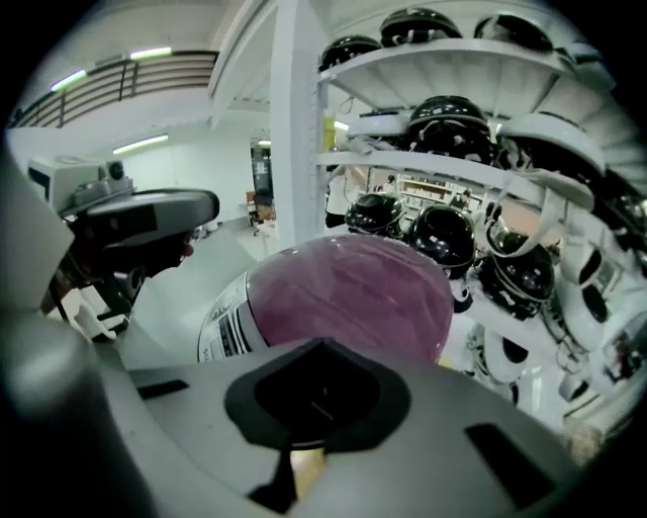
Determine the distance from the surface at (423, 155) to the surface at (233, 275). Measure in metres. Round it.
about 2.07 metres
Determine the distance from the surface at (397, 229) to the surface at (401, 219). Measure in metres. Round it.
about 0.08 metres
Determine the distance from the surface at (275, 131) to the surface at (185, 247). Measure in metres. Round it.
about 0.87 metres
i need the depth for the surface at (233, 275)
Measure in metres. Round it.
about 1.75 metres
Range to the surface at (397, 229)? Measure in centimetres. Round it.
about 85 centimetres
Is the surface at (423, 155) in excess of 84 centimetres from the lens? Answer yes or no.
no
